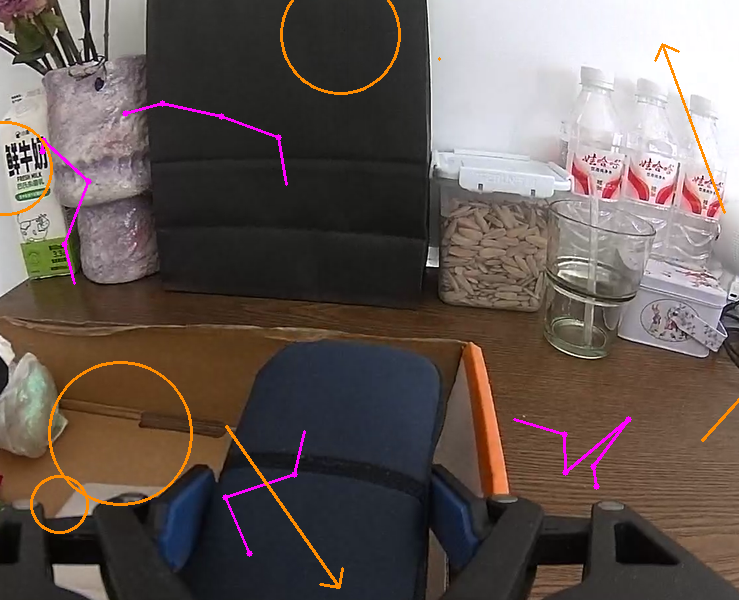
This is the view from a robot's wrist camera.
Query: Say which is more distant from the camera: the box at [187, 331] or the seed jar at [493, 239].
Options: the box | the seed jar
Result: the seed jar
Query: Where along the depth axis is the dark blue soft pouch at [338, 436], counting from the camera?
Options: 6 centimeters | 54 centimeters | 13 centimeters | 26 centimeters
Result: 13 centimeters
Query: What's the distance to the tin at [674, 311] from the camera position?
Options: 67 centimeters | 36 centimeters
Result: 36 centimeters
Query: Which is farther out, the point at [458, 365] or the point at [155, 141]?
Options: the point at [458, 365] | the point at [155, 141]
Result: the point at [155, 141]
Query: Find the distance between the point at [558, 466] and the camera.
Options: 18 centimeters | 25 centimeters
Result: 25 centimeters
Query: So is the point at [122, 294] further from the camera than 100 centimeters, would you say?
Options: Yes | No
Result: No
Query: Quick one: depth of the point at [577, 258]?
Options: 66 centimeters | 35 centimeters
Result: 35 centimeters
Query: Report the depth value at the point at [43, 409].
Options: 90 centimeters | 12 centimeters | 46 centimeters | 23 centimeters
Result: 23 centimeters
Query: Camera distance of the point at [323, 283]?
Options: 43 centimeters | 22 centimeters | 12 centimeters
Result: 43 centimeters
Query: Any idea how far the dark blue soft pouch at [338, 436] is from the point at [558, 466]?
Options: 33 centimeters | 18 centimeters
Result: 18 centimeters
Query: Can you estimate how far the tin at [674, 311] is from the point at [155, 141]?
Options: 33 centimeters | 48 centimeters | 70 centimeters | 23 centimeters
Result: 48 centimeters
